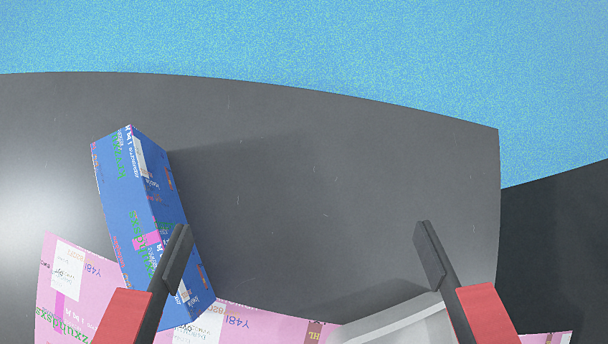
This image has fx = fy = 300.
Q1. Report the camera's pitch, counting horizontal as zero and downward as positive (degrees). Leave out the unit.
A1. 78

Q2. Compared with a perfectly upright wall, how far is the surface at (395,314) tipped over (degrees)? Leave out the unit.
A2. 0

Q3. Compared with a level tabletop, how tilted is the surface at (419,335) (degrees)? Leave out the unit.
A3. 0

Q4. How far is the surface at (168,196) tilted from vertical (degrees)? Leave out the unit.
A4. 0

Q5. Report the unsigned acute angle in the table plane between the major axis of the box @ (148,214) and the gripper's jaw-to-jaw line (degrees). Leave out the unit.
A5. 69

